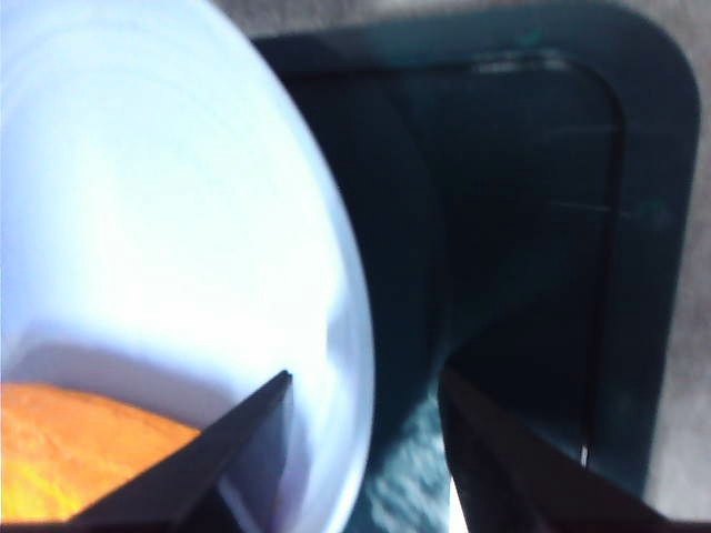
### Swiping the corn at 67,444 toward the gripper: left or right, from the camera's view?
right

### Which way, left or right, should the plate at 167,222 be pushed, as seen from the camera, to bring it to the middle of the picture?
right

